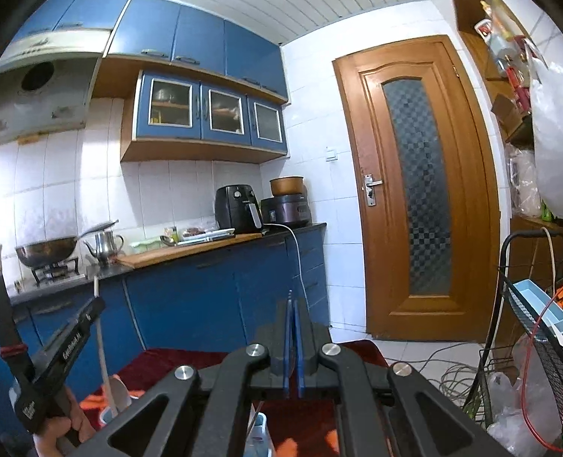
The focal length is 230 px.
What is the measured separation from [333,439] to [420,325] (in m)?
1.238

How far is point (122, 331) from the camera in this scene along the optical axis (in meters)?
0.572

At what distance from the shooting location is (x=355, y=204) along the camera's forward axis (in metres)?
1.391

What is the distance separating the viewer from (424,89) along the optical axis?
962mm

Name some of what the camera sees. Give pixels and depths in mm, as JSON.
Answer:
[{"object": "blue caddy", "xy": [259, 442], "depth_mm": 164}]

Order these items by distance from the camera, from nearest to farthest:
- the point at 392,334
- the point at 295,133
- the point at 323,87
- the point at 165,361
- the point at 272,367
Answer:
1. the point at 272,367
2. the point at 165,361
3. the point at 392,334
4. the point at 323,87
5. the point at 295,133

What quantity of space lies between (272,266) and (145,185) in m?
0.856

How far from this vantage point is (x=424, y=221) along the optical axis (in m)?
1.090

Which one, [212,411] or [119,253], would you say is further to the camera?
[119,253]

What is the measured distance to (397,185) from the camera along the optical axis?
1.142 metres

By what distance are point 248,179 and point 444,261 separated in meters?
1.466

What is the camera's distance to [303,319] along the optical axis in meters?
0.102

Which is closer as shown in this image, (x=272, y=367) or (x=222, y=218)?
(x=272, y=367)

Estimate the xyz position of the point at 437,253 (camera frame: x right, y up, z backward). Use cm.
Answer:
(86.6, -12.5, -106.1)

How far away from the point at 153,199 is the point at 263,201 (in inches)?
27.51

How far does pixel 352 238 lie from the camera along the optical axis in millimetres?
1431

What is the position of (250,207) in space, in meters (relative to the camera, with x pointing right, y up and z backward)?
(-0.169, 0.115, -1.238)

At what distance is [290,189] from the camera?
1.449m
